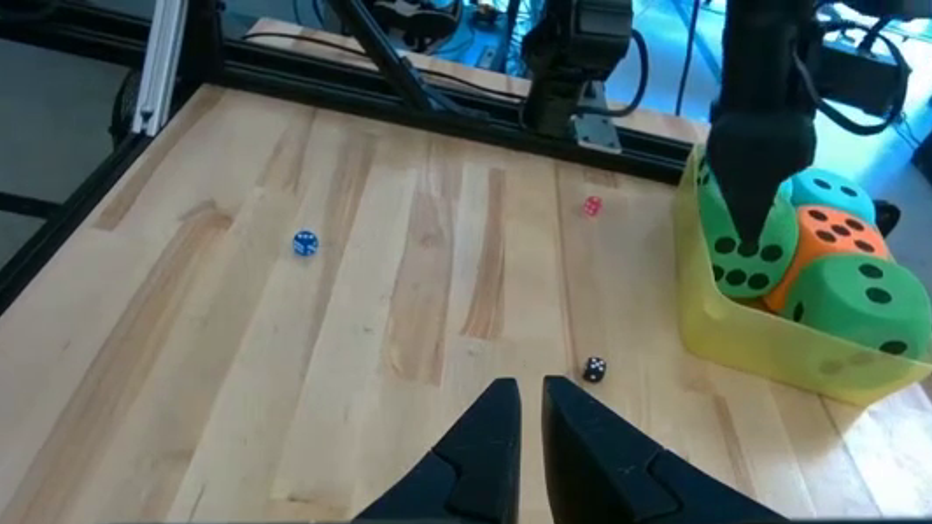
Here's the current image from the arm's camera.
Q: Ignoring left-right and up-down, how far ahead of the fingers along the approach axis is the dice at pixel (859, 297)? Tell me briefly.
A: 12.0in in the pointing direction.
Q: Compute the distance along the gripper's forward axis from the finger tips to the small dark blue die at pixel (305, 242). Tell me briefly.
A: 13.3in more.
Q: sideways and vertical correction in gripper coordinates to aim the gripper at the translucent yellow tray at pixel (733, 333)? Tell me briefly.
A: You'd move 7.2in right and 4.6in down.
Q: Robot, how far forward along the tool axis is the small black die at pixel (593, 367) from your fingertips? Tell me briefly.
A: 11.1in ahead.
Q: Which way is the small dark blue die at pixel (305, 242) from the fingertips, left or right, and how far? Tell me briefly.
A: 5.9in left.
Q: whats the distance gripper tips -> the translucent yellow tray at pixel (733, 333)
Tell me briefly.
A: 15.2in away.
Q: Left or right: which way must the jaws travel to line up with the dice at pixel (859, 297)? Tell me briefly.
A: Should be right.
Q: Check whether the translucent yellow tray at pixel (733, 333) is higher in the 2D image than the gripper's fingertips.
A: Yes.
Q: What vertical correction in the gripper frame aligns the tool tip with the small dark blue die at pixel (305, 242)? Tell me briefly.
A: Move 1.9in down.
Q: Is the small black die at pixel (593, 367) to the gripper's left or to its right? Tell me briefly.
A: Right for the small black die at pixel (593, 367).
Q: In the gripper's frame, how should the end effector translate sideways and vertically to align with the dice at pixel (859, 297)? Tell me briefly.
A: You'd move 10.5in right and 3.2in down.
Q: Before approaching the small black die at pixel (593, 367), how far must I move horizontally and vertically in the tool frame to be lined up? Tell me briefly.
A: The gripper should go 2.6in right and 5.0in down.
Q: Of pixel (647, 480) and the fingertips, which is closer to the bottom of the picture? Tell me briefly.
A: Pixel (647, 480) is nearer the bottom of the picture than the fingertips.
